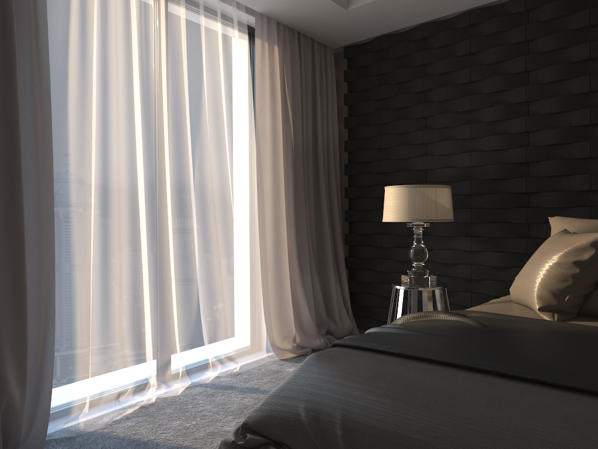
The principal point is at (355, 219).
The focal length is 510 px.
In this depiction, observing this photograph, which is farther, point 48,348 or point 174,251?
point 174,251

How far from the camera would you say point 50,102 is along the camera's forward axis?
2407 millimetres

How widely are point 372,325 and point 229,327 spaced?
4.09 feet

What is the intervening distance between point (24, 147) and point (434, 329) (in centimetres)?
196

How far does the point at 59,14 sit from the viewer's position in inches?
97.7

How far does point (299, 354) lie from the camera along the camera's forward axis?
3828 millimetres

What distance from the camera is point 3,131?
7.19 ft

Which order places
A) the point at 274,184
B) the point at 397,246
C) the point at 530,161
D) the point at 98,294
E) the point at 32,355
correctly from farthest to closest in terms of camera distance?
the point at 397,246 > the point at 274,184 > the point at 530,161 > the point at 98,294 > the point at 32,355

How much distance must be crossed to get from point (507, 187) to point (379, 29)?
63.2 inches

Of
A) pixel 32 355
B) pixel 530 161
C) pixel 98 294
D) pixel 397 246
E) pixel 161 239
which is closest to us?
pixel 32 355

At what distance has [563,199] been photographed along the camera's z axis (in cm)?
321

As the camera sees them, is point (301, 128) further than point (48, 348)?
Yes

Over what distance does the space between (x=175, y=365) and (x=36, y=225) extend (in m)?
1.16

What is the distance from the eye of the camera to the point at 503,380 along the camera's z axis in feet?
4.69

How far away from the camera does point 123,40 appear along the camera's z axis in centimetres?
278

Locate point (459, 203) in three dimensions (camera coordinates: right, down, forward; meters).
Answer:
(0.75, -0.12, 3.70)

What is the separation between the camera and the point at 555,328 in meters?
1.88

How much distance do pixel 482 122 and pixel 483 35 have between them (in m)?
0.60

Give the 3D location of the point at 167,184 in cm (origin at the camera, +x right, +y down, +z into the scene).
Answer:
(-108, -20, 297)

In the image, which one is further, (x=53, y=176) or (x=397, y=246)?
(x=397, y=246)

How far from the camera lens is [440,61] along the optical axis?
377cm

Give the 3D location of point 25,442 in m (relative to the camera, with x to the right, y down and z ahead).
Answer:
(-1.46, 0.99, 2.28)

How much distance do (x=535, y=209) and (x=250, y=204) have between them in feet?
6.33
